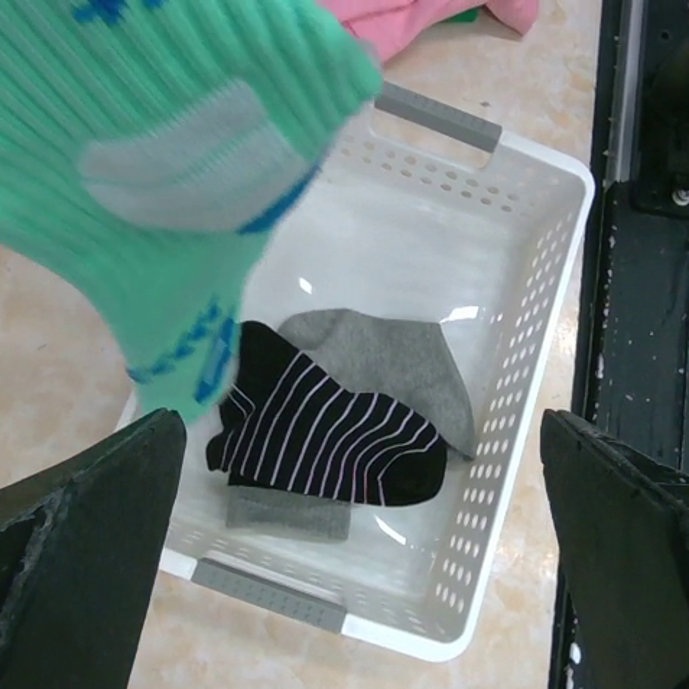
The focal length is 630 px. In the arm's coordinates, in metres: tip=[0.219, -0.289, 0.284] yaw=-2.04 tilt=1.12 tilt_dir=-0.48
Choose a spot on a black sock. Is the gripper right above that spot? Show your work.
Black sock: at (325, 441)
Spot straight below the gripper: (346, 477)
Gap right in the picture ≈ -0.013 m
Gap up in the picture ≈ 0.021 m
Picture right, in the arm's axes = (cos(yaw), sin(yaw)) = (cos(-2.04), sin(-2.04)) = (-0.452, -0.892)
Picture up, in the arm's axes = (-sin(yaw), cos(yaw)) = (0.892, -0.452)
Move = gap right × picture right + gap up × picture up = -0.013 × (-0.452, -0.892) + 0.021 × (0.892, -0.452) = (0.025, 0.002) m
Goal = tip + move = (0.219, -0.289) + (0.025, 0.002) = (0.244, -0.287) m
Length of the move = √(0.025² + 0.002²) = 0.025 m
Lined up (within 0.02 m)? 0.025 ≥ 0.02, so no
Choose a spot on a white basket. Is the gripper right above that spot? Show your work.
White basket: at (393, 195)
Spot straight below the gripper: (346, 477)
Gap right in the picture ≈ 0.032 m
Gap up in the picture ≈ 0.200 m
Picture right, in the arm's axes = (cos(yaw), sin(yaw)) = (cos(-2.04), sin(-2.04)) = (-0.452, -0.892)
Picture up, in the arm's axes = (-sin(yaw), cos(yaw)) = (0.892, -0.452)
Move = gap right × picture right + gap up × picture up = 0.032 × (-0.452, -0.892) + 0.200 × (0.892, -0.452) = (0.164, -0.119) m
Goal = tip + move = (0.219, -0.289) + (0.164, -0.119) = (0.383, -0.408) m
Length of the move = √(0.164² + (-0.119)²) = 0.203 m
Lined up (within 0.02 m)? 0.203 ≥ 0.02, so no
